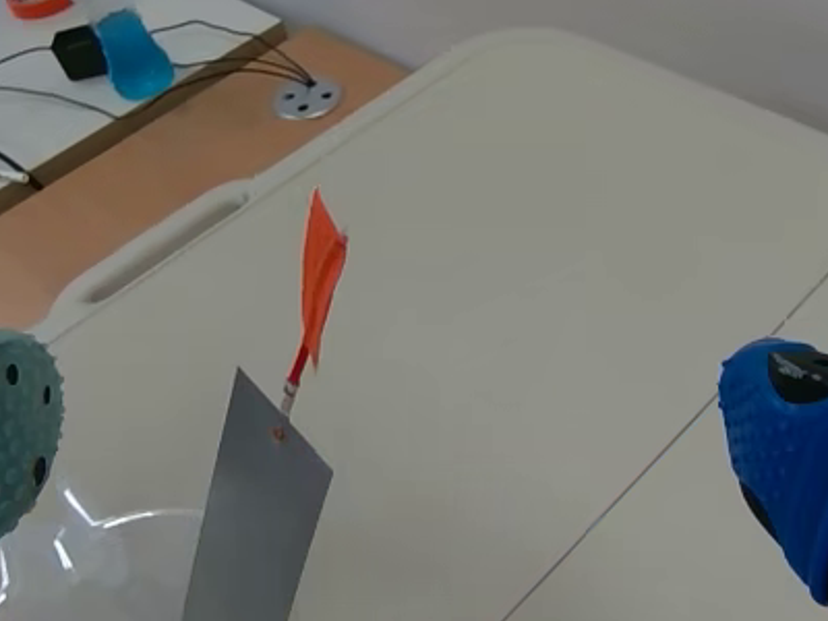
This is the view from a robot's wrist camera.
> Give your best guess for how wide the blue solution is. In cm, please. Format: JSON
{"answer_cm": 6.0}
